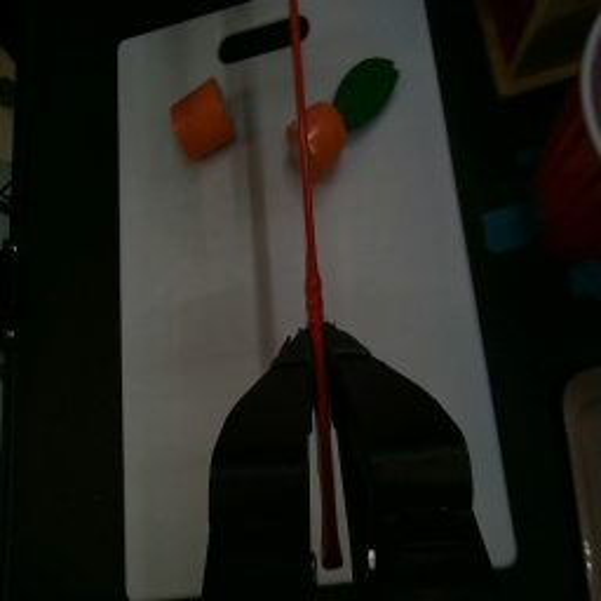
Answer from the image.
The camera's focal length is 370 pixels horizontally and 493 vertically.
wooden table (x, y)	Not in this picture.
more distant: the spot at x=447, y=66 or the spot at x=494, y=538	The spot at x=447, y=66.
distance camera to the white board located at x=167, y=332	29.2 cm.
distance from camera to the spot at x=85, y=273	31.4 cm.
